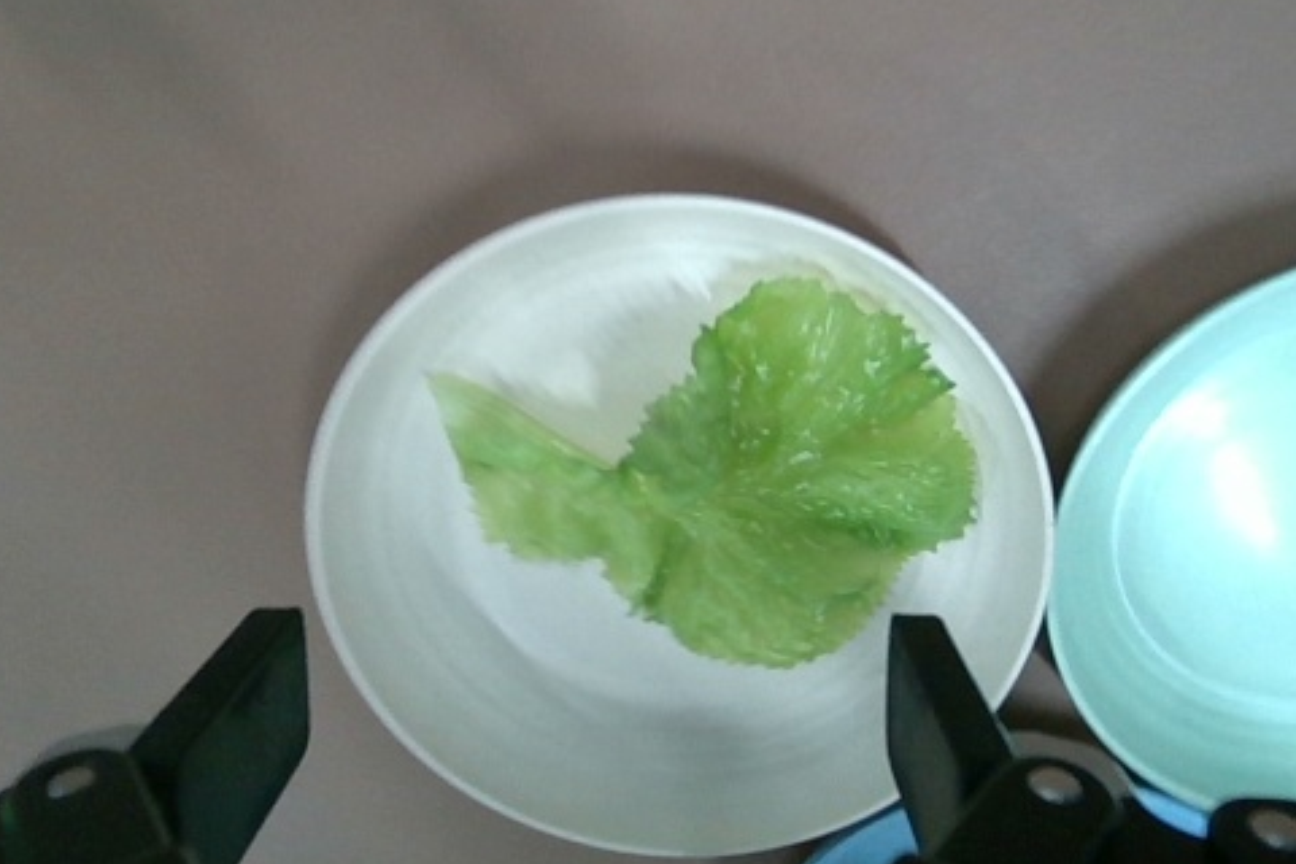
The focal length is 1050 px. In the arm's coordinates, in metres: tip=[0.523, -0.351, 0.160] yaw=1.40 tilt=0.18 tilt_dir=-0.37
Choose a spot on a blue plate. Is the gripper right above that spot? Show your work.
Blue plate: pixel (1286, 592)
Going straight down, the gripper lands at: (646, 345)
Offset right in the picture ≈ 0.205 m
Offset up in the picture ≈ -0.085 m
Picture right, in the arm's axes = (cos(yaw), sin(yaw)) = (cos(1.40), sin(1.40)) = (0.170, 0.985)
Picture up, in the arm's axes = (-sin(yaw), cos(yaw)) = (-0.985, 0.170)
Move = offset right · picture right + offset up · picture up = 0.205 · (0.170, 0.985) + (-0.085) · (-0.985, 0.170) = (0.119, 0.187) m
Target = tip + move = (0.523, -0.351) + (0.119, 0.187) = (0.642, -0.164) m
Length of the move = √(0.119² + 0.187²) = 0.222 m
Lined up (within 0.02 m)? 0.222 ≥ 0.02, so no
